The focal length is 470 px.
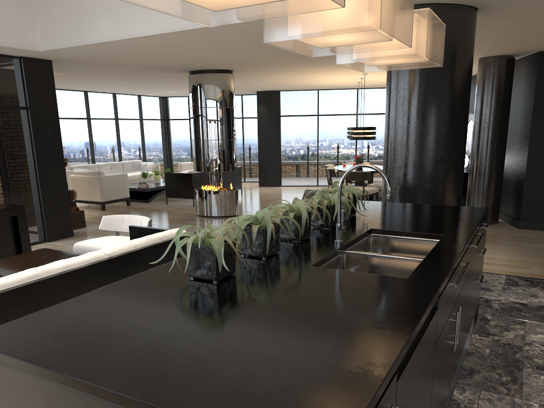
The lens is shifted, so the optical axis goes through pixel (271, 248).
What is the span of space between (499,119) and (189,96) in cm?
545

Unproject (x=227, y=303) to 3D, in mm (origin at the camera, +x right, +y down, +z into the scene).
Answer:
(-158, 192, 1647)

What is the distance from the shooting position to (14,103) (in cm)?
676

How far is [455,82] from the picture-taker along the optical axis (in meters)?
4.45

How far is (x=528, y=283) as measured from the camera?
4.39 metres

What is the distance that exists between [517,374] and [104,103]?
12.9 meters

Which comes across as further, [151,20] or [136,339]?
[151,20]

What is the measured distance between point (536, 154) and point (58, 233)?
7695 millimetres

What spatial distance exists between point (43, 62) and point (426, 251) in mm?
6675

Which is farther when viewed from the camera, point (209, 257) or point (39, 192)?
point (39, 192)

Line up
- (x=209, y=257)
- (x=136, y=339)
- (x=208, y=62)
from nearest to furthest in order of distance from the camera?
(x=136, y=339) → (x=209, y=257) → (x=208, y=62)

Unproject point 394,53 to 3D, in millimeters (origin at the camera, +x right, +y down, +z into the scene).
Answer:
(716, -1136, 2731)

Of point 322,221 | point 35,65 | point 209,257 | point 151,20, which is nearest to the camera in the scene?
point 209,257

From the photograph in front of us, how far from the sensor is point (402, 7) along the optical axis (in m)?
2.13

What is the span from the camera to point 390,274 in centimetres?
237

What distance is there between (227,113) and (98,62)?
7.75 feet

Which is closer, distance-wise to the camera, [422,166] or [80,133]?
[422,166]

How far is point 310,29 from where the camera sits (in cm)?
203

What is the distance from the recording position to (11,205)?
6.27 meters

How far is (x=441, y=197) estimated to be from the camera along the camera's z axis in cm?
470

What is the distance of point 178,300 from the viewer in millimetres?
1682

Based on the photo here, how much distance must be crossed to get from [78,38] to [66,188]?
2.49 metres

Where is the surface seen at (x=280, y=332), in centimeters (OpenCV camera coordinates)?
(2, 25, 140)
